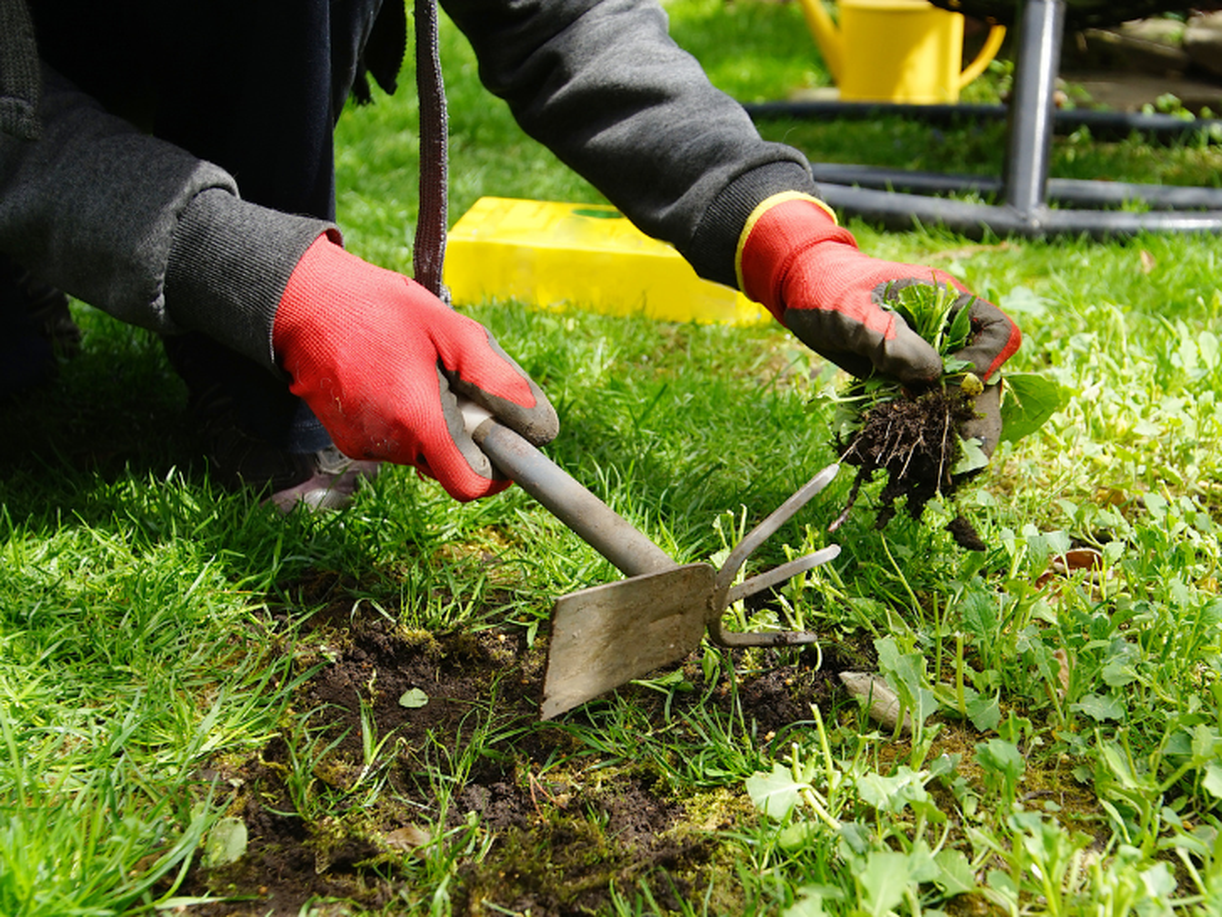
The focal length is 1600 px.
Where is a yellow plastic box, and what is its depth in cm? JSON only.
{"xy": [579, 266], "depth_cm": 142.1}
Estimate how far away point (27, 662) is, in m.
0.911
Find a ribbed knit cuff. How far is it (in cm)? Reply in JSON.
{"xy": [235, 269], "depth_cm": 91.1}
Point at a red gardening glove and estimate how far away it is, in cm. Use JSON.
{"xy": [400, 370], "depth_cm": 89.2}
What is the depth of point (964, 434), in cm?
95.1
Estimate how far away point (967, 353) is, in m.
0.951
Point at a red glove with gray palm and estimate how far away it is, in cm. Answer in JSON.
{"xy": [858, 298], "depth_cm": 95.2}
